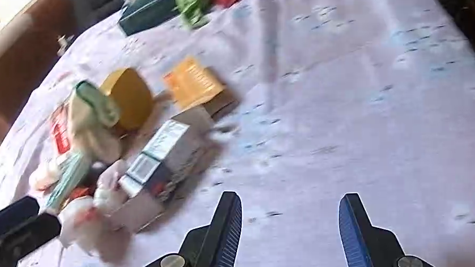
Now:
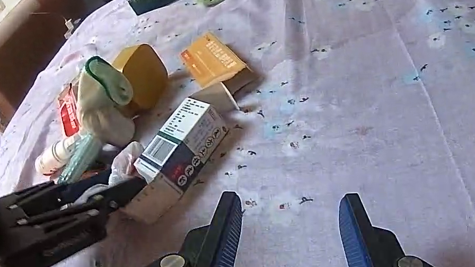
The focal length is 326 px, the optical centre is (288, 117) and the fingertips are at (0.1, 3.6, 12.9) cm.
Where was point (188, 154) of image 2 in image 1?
[168, 172]
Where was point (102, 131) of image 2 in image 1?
[92, 150]
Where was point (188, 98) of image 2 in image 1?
[170, 120]
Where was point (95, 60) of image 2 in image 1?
[84, 84]
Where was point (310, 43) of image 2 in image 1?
[285, 66]
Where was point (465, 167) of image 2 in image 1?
[422, 183]
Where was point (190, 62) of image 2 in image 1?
[172, 84]
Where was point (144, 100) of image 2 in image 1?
[130, 121]
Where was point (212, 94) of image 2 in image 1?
[192, 115]
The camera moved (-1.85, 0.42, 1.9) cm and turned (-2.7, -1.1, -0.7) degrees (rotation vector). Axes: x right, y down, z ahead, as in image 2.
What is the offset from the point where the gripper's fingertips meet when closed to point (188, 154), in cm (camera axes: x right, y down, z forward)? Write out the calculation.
In image 1: (168, 172)
Lens distortion: too large to triangulate
Estimated depth ≈ 25.0 cm
Right of the camera ≈ -8.0 cm
Down from the camera ≈ 3.0 cm
From the fingertips = (right, down, depth) − fingertips = (-8.0, 3.0, 25.0) − (0.1, 3.6, 12.9) = (-8.1, -0.6, 12.1) cm
Between the fingers? no
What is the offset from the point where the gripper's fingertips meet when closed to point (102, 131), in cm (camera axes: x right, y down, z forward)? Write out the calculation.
In image 1: (92, 150)
Lens distortion: too large to triangulate
Estimated depth ≈ 29.8 cm
Right of the camera ≈ -19.2 cm
Down from the camera ≈ 1.5 cm
From the fingertips = (right, down, depth) − fingertips = (-19.2, 1.5, 29.8) − (0.1, 3.6, 12.9) = (-19.3, -2.1, 16.9) cm
Between the fingers? no
